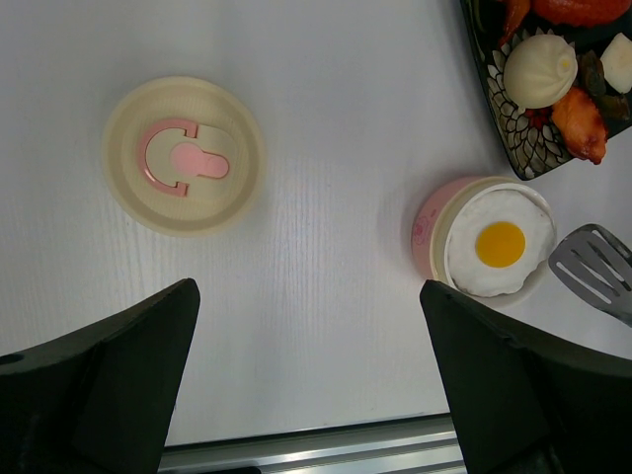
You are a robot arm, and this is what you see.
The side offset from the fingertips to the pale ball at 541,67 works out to 18.1cm to the right.
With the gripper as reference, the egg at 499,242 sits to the right.
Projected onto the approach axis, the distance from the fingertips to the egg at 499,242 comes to 12.3cm.
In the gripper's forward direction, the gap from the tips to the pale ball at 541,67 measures 22.4cm.
